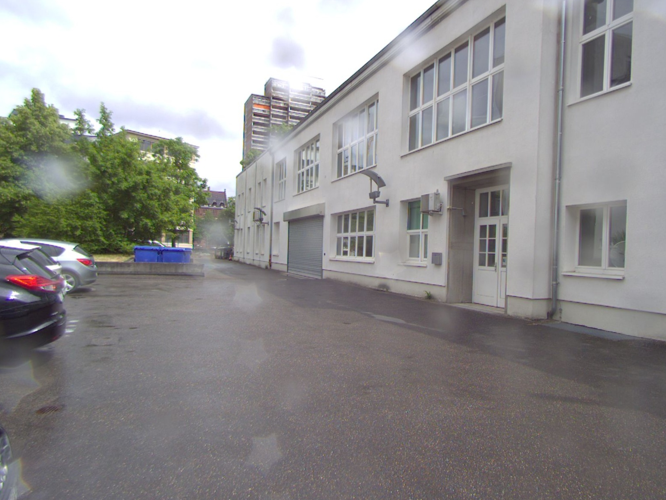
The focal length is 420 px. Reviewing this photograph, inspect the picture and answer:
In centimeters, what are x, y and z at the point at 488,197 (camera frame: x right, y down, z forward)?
(441, -144, 1196)

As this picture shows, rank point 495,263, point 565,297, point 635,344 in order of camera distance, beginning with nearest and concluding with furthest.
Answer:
1. point 635,344
2. point 565,297
3. point 495,263

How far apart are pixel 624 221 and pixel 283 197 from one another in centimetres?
2259

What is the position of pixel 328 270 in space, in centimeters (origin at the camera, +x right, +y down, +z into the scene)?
(-22, 96, 2085)

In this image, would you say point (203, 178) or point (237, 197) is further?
point (203, 178)

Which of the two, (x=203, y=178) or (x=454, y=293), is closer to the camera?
(x=454, y=293)

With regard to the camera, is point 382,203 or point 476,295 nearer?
point 476,295

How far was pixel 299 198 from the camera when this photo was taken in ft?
82.7

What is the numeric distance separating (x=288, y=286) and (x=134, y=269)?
720 cm

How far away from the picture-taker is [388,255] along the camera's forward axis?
604 inches

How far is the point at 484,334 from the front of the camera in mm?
11831

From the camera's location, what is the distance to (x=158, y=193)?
2789 cm

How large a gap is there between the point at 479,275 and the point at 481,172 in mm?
2886

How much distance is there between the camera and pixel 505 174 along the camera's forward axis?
10718 millimetres

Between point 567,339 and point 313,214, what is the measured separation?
50.6 ft

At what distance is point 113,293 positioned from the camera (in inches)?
469

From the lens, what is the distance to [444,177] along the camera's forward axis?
12.4 m

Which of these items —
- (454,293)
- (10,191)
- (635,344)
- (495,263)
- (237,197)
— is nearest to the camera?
(635,344)

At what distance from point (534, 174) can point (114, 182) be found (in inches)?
910

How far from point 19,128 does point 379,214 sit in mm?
37574

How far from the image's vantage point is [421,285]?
13.4 metres

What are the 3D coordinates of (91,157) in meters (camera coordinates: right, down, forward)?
(-13.80, -5.09, 24.40)

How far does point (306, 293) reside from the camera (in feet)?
44.1
